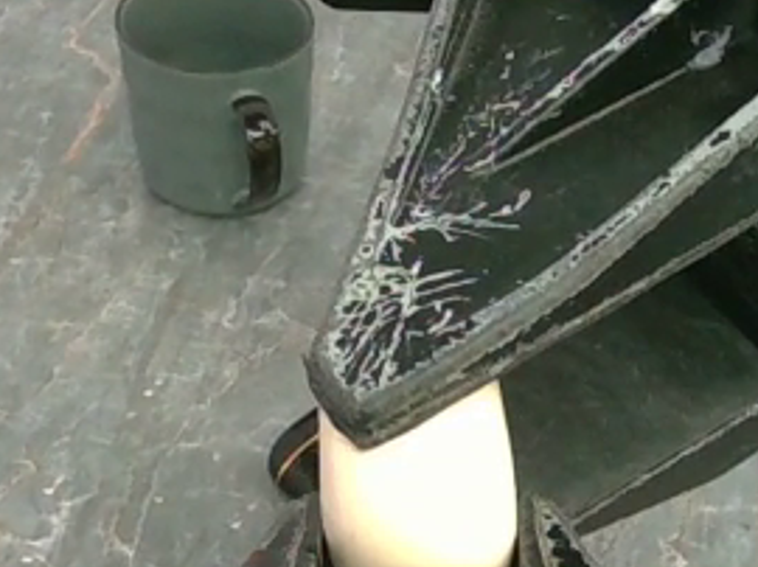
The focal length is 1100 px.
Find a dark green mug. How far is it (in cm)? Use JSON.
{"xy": [214, 40], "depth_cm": 53.2}
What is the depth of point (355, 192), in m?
0.566
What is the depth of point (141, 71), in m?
0.482
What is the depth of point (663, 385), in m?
0.182
